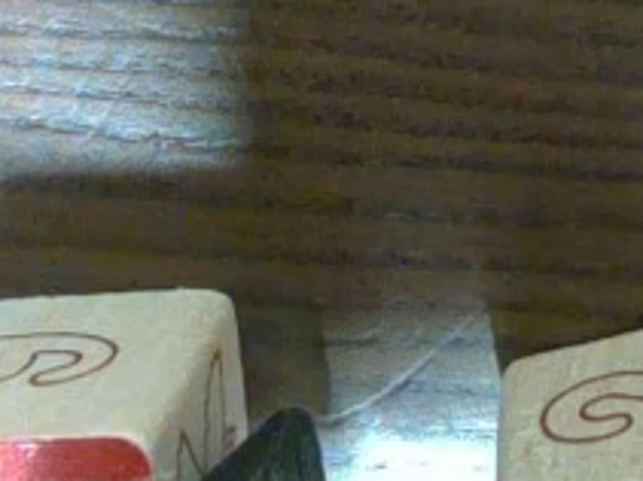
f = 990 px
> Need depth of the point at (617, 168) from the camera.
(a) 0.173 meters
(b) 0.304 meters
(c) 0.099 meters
(c)
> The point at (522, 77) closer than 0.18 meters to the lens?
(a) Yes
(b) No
(a)
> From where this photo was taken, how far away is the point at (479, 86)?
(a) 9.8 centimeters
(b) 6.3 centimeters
(a)
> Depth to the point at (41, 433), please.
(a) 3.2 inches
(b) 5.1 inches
(a)
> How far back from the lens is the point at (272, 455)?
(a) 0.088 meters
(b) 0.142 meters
(a)
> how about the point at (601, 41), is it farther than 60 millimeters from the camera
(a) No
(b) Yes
(b)
